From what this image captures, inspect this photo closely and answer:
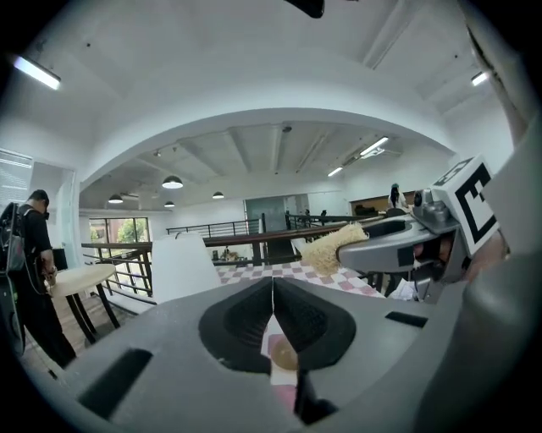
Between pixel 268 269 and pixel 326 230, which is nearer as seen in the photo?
pixel 268 269

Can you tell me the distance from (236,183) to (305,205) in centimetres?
345.0

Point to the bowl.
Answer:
(284, 357)

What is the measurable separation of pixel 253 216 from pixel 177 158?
13.302 feet

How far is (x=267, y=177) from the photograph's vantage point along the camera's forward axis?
19.132ft

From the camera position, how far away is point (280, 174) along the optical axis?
586.4cm

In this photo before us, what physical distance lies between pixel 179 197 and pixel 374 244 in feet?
23.57

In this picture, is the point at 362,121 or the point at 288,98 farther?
the point at 362,121

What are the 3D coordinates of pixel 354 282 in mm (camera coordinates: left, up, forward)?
(-426, -351, 534)

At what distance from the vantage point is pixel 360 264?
10.9 centimetres

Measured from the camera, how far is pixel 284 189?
5.88 metres

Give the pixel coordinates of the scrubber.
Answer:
[334, 247]

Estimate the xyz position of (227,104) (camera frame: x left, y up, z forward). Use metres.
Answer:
(0.423, 1.082, 0.992)

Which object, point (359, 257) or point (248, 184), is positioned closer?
point (359, 257)

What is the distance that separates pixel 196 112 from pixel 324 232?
1.71 m

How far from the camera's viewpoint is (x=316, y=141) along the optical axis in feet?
12.32

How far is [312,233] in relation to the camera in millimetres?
1045

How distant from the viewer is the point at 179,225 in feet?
18.79

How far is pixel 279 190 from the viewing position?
231.33 inches
